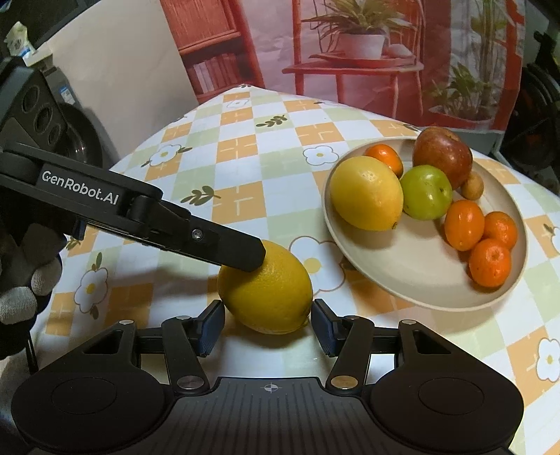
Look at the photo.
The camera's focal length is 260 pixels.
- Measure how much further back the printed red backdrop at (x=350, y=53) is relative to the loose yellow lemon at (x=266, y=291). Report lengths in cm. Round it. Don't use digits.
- Forty-five centimetres
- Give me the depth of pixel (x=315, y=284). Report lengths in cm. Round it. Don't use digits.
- Nineteen centimetres
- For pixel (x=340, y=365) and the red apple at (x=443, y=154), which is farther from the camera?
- The red apple at (x=443, y=154)
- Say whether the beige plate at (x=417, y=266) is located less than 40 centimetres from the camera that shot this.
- Yes
